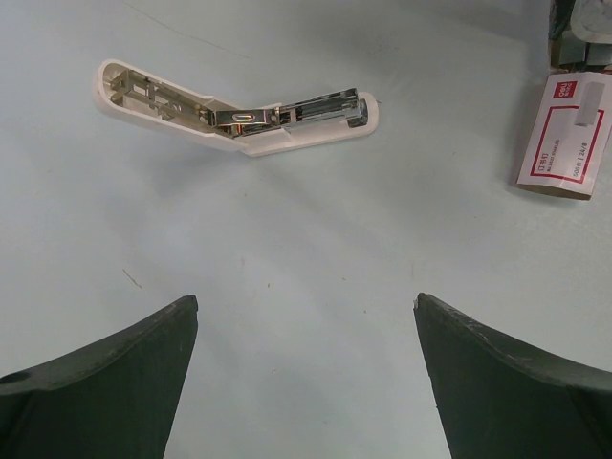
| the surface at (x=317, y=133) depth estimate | 10.5 inches |
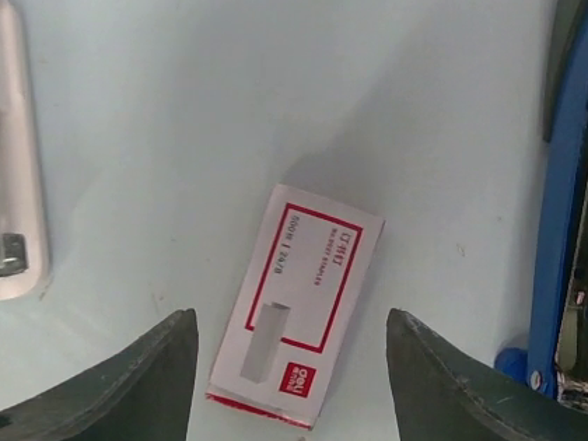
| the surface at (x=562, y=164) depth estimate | 7.0 inches |
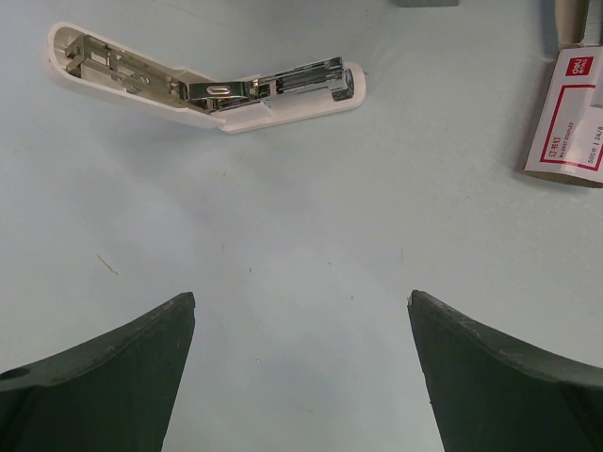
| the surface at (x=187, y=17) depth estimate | 11.0 inches |
